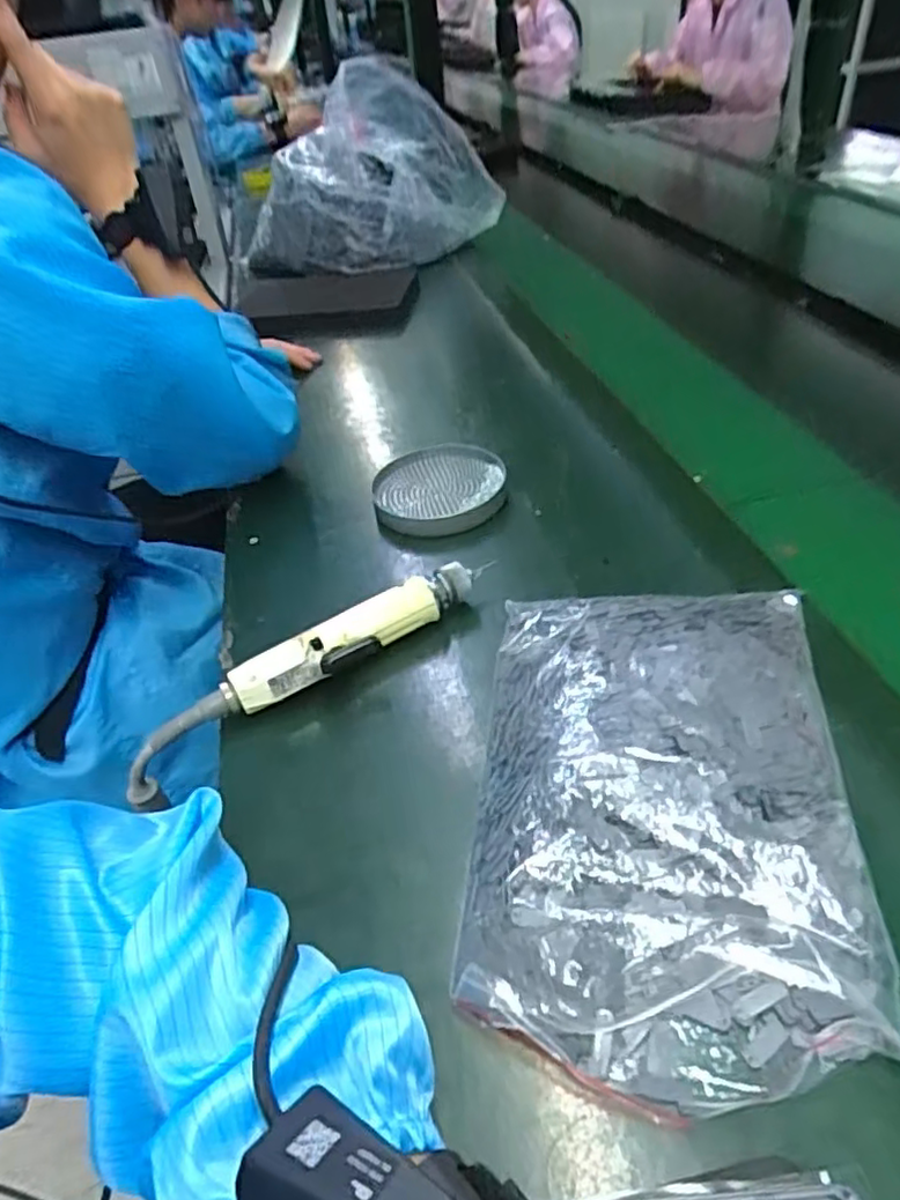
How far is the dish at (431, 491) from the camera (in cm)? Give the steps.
Edge pixels: (373, 506), (507, 478)
Real size ≈ 11.8 cm
Size in the image = √((507 − 373)² + (506 − 478)²) = 137 px
Focal length ≈ 730 px
Depth = focal length × real size / size in the image = 730 × 11.8 / 137 = 62.9 cm
